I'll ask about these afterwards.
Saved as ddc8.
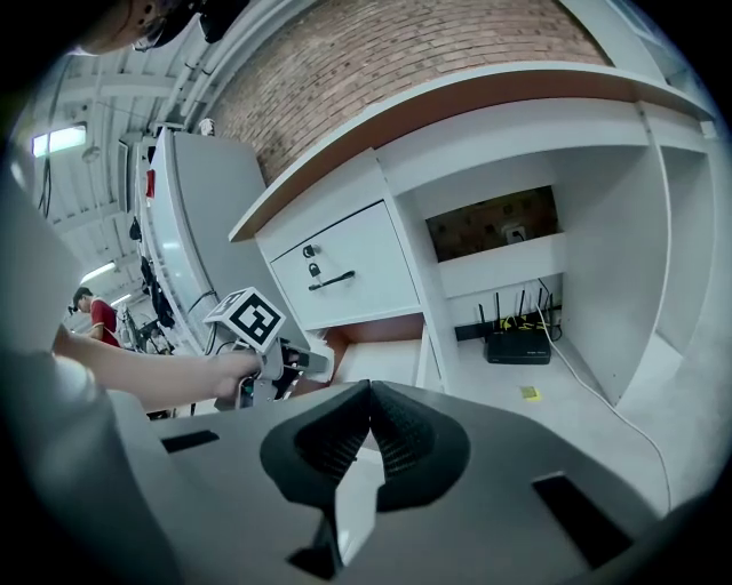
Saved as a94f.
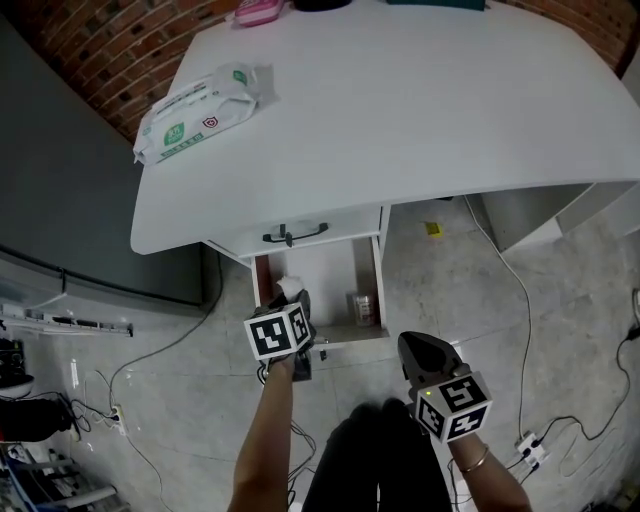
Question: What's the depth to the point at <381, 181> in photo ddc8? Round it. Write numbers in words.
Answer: twenty-three centimetres

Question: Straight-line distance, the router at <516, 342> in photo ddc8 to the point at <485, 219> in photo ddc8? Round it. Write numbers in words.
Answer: fifty-six centimetres

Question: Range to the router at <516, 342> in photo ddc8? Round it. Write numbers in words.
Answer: sixty-one centimetres

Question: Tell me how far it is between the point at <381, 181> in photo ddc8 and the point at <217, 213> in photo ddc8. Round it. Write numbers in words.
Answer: eighty-five centimetres

